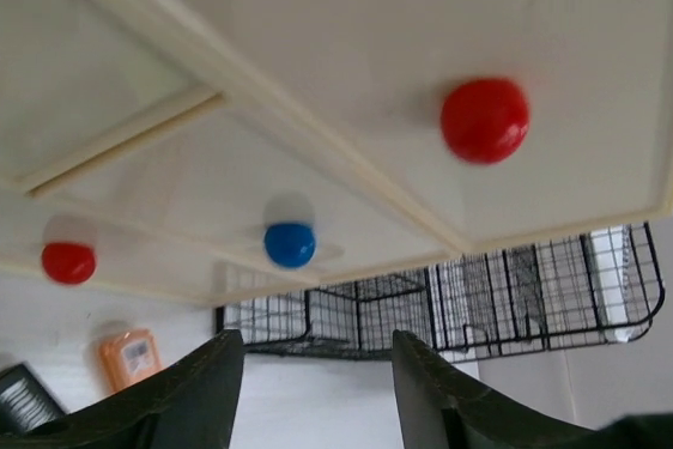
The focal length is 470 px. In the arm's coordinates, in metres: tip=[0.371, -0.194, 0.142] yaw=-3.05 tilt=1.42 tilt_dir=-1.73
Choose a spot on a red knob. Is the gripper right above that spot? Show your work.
Red knob: at (485, 113)
Spot straight below the gripper: (74, 383)
Offset right in the picture: about -0.039 m, after correcting for the viewing angle (in raw pixels, the point is right of the landing spot)
Offset up in the picture: about 0.028 m
Picture right, in the arm's axes = (cos(yaw), sin(yaw)) = (cos(-3.05), sin(-3.05)) = (-0.996, -0.091)
Picture up, in the arm's axes = (-sin(yaw), cos(yaw)) = (0.091, -0.996)
Move = offset right * picture right + offset up * picture up = -0.039 * (-0.996, -0.091) + 0.028 * (0.091, -0.996) = (0.041, -0.024) m
Goal = tip + move = (0.371, -0.194) + (0.041, -0.024) = (0.412, -0.218) m
Distance to move = sqrt(0.041^2 + (-0.024)^2) = 0.048 m
Lined up (within 0.02 m)? 0.048 >= 0.02, so no
